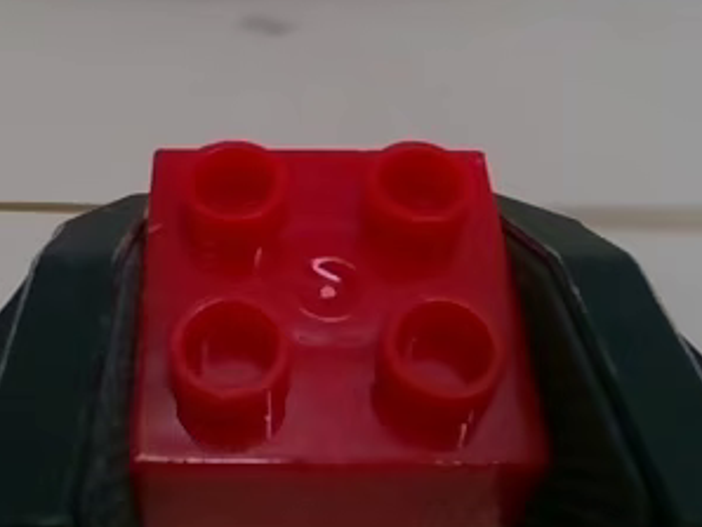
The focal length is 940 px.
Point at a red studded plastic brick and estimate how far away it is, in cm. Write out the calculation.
Position in the image: (328, 372)
Edge pixels: (135, 379), (531, 379)
Apparent span = 531 - 135 = 396 px
Actual span ~ 3.1 cm
Depth = focal length * actual span / apparent span = 940 * 3.1 / 396 = 7.4 cm
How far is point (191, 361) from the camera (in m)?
0.070
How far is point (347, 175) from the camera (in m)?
0.083
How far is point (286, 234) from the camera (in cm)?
8.0
